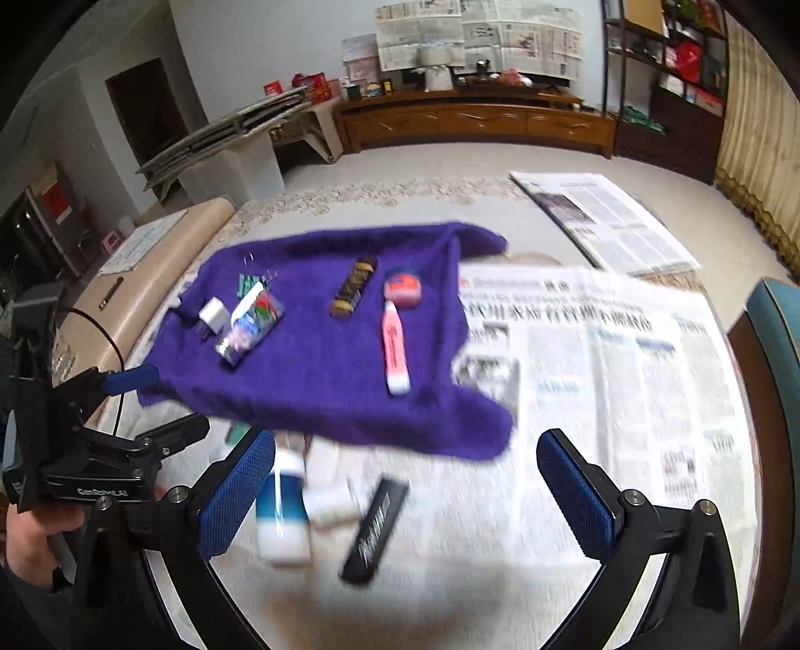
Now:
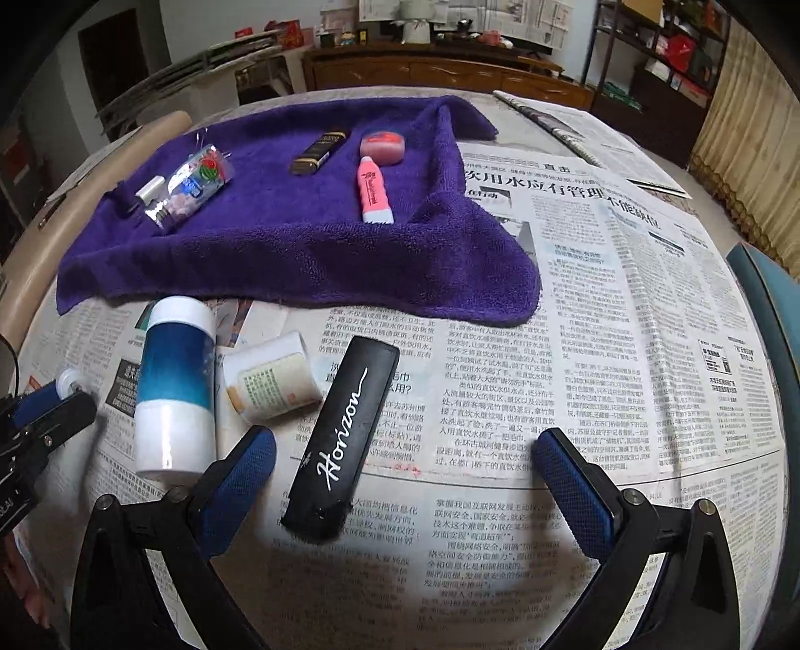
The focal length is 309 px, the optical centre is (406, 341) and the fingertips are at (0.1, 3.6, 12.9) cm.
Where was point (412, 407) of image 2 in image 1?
[416, 517]
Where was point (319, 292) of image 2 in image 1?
[359, 440]
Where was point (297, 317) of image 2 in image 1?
[345, 454]
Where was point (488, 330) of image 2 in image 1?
[471, 468]
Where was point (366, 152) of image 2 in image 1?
[389, 298]
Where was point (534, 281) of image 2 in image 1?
[507, 433]
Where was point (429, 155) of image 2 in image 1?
[439, 305]
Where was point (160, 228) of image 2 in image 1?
[229, 361]
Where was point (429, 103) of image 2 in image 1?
[443, 232]
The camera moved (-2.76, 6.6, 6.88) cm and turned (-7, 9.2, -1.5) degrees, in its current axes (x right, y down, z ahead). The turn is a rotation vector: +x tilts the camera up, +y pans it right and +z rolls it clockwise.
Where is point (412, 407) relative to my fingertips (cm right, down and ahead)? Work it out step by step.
Match in image 1: (416, 517)
Lens distortion: too large to triangulate
Depth ≈ 11.9 cm
Right of the camera = (x - centre x) × depth / focal length = (412 - 406) × 11.9 / 309 = 0.2 cm
Down from the camera = (y - centre y) × depth / focal length = (407 - 341) × 11.9 / 309 = 2.5 cm
From the fingertips = (right, down, depth) - fingertips = (0.2, 2.5, 11.9) - (0.1, 3.6, 12.9) = (0.1, -1.1, -1.0) cm
Would closing now pinch that exact spot? maybe
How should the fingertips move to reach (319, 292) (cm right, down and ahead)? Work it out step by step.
Match in image 1: (359, 440)
Lens distortion: too large to triangulate
Depth ≈ 13.6 cm
Right of the camera ≈ -4.0 cm
Down from the camera ≈ -2.3 cm
From the fingertips = (right, down, depth) - fingertips = (-4.0, -2.3, 13.6) - (0.1, 3.6, 12.9) = (-4.1, -5.9, 0.7) cm
Would closing now pinch that exact spot? no
